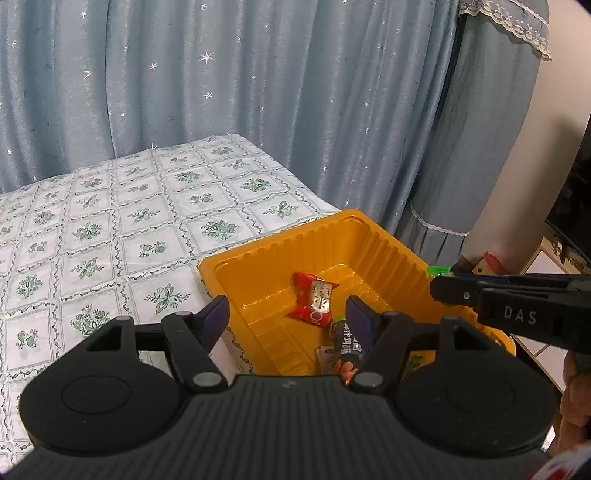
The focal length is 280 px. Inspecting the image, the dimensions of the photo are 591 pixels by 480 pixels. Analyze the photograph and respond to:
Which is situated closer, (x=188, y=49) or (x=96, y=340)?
(x=96, y=340)

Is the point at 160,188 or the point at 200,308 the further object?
the point at 160,188

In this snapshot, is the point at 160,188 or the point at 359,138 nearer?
the point at 160,188

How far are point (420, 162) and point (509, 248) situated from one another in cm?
74.9

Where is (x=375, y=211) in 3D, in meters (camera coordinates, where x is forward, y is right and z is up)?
(1.342, 0.441, 0.112)

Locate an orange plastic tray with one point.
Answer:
(259, 255)

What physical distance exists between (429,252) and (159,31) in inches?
54.78

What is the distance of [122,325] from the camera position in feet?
0.266

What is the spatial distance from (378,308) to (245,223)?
8.66 inches

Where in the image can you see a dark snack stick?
(345,338)

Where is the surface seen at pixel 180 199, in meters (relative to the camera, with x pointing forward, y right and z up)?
(0.434, -0.180, 0.057)

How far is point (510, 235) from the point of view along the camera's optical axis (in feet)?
3.787

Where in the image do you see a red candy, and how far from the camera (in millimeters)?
(314,299), 277 millimeters

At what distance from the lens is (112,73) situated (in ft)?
1.466

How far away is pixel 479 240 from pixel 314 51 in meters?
1.302

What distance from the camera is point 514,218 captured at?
110.3 cm

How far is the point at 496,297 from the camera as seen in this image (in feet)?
0.349

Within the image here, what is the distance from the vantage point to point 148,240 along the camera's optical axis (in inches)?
13.92

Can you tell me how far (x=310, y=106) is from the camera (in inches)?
32.27

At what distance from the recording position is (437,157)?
1.041 metres
